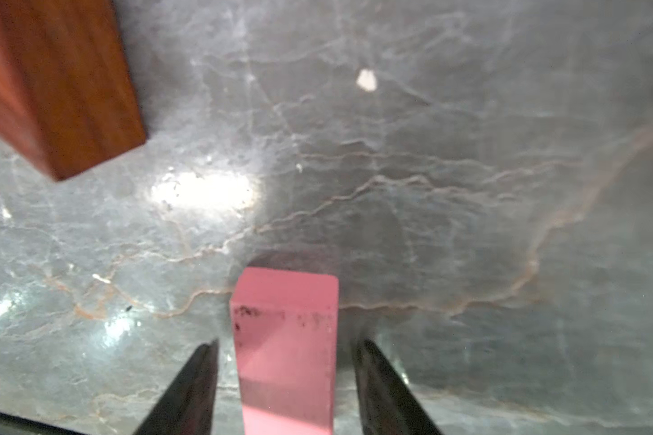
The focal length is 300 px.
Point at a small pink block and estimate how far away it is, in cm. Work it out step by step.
Location: (282, 304)
Endpoints: (236, 360), (335, 364)
Apparent size = √((335 - 236)² + (364 - 360)²) = 99 px
True size ≈ 2.8 cm
Distance = focal length × true size / apparent size = 300 × 2.8 / 99 = 8.5 cm
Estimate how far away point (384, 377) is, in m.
0.075
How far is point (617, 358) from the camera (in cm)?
8.0
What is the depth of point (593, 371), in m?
0.083
